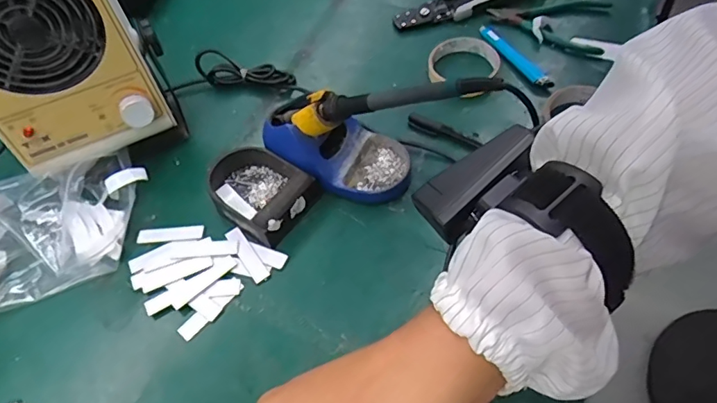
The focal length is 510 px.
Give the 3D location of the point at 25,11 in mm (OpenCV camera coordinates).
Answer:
(-268, -154, 418)

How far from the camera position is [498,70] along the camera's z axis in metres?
0.572

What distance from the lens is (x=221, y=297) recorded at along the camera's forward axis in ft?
1.533

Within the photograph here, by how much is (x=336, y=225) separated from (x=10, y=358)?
0.990ft

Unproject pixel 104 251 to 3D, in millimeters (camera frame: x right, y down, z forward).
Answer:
(-239, 47, 497)

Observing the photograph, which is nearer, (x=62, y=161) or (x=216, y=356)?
(x=216, y=356)

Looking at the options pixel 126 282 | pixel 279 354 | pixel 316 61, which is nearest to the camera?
pixel 279 354

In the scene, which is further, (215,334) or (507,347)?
(215,334)

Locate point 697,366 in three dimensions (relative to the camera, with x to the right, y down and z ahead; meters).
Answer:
(0.690, 0.336, 1.033)

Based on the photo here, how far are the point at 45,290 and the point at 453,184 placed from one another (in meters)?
0.407

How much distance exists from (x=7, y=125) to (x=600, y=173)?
483mm

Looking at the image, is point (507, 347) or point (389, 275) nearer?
point (507, 347)

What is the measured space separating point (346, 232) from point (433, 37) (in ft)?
0.931

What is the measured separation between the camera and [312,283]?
47.1cm

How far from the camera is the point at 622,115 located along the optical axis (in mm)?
216

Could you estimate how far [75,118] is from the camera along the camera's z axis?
1.581 feet

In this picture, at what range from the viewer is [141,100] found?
0.488 m

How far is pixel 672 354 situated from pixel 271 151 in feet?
3.230

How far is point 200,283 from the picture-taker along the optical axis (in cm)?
47.5

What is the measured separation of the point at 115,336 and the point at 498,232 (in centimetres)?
38.7

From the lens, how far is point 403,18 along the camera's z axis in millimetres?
636

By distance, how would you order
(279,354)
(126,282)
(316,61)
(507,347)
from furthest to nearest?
(316,61)
(126,282)
(279,354)
(507,347)

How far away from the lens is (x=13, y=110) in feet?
1.496
